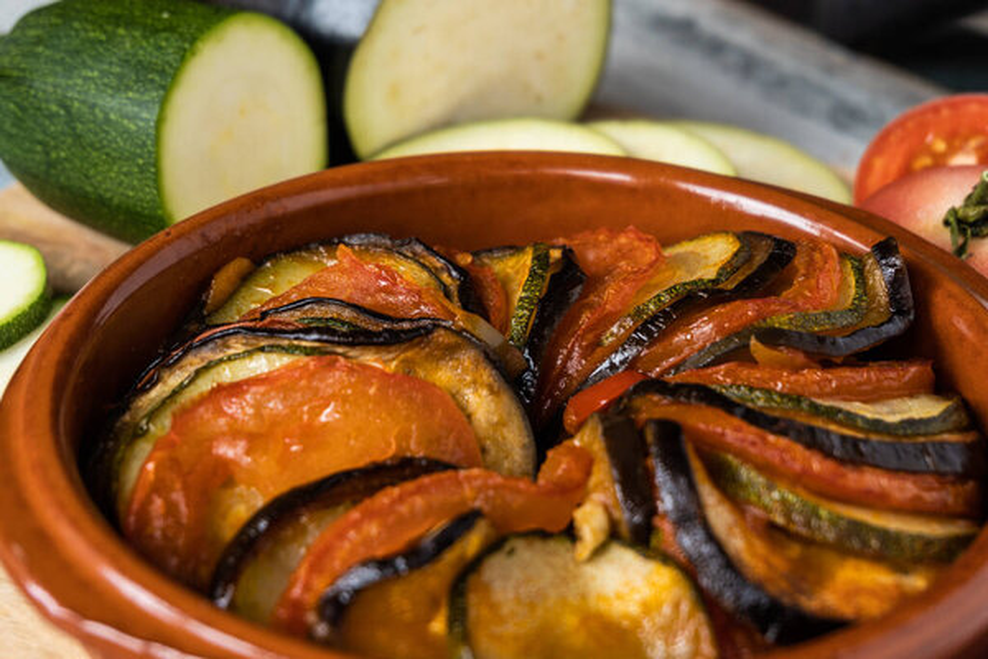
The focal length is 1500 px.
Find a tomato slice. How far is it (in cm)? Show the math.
Location: (279, 452)
Edge pixels: (127, 511), (440, 389)
Apparent size = sqrt((440 - 127)**2 + (511 - 389)**2) = 336 px
Physical size ~ 5.4 cm
Distance = focal length * physical size / apparent size = 1500 * 5.4 / 336 = 24.1 cm
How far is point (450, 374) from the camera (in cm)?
25.4
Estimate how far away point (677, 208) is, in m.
0.317
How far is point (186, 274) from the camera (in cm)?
29.1
